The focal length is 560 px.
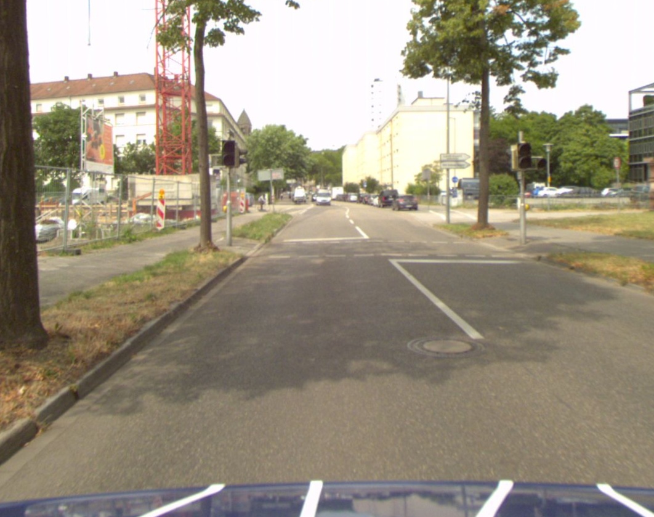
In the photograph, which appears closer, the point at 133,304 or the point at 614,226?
the point at 133,304

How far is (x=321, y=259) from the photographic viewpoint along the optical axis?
1369cm

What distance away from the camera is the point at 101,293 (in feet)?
28.8

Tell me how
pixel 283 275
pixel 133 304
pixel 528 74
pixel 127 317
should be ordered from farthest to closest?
pixel 528 74, pixel 283 275, pixel 133 304, pixel 127 317

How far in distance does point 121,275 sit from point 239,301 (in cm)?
305

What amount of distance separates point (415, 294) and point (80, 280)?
5.86m

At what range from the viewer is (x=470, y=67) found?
1885cm

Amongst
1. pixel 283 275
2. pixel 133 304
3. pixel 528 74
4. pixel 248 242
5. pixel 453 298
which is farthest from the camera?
pixel 528 74

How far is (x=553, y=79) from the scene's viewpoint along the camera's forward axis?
20.5 metres

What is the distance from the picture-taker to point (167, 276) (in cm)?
1043

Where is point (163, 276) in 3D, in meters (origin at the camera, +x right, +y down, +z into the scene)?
(-3.00, 0.31, 10.23)

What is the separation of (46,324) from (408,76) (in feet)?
60.5

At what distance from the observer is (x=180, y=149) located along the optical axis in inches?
1878

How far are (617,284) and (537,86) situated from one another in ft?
46.0

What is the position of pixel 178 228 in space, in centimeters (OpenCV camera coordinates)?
(-610, -127, 2272)

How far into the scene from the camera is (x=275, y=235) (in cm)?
2194

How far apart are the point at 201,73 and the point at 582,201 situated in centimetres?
3460

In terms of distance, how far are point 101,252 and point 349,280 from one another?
7453 millimetres

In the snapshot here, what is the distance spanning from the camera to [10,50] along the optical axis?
4.51 meters

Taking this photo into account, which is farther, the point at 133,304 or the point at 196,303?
the point at 196,303

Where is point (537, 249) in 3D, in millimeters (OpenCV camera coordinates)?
(5606, -298, 15182)

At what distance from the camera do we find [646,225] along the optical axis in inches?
767

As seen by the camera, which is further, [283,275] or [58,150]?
[58,150]
